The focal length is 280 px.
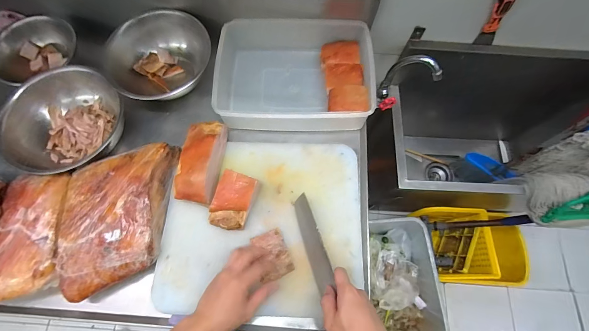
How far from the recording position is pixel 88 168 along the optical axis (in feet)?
1.829

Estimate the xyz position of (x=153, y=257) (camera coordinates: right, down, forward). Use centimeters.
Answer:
(-26.2, 17.2, 51.8)

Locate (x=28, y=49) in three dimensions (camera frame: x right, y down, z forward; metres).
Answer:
(-0.642, -0.279, 0.671)

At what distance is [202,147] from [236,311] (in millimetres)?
301

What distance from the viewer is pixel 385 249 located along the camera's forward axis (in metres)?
1.003

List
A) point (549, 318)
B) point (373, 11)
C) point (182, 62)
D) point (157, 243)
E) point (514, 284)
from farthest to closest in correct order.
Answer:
point (549, 318)
point (514, 284)
point (182, 62)
point (373, 11)
point (157, 243)

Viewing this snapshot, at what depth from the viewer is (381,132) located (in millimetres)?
1035

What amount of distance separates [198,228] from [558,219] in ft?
2.929

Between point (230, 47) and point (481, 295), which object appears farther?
point (481, 295)

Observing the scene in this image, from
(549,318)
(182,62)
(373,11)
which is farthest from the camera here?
(549,318)

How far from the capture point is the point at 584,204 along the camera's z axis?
0.721 m

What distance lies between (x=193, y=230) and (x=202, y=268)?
75 mm

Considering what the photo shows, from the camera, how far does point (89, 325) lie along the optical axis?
4.107 ft

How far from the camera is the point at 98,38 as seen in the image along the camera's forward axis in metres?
0.727

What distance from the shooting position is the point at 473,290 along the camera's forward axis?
1.293 m

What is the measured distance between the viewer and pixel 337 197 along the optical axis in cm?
57.3

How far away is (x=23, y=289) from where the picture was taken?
495mm

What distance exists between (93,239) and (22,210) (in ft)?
0.498

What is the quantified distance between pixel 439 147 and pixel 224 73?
957 millimetres

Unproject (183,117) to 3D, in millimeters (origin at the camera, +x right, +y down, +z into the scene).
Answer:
(-275, -119, 689)

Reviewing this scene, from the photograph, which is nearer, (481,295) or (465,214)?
(465,214)

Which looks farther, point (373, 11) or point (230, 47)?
point (230, 47)

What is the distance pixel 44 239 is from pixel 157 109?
1.090 ft
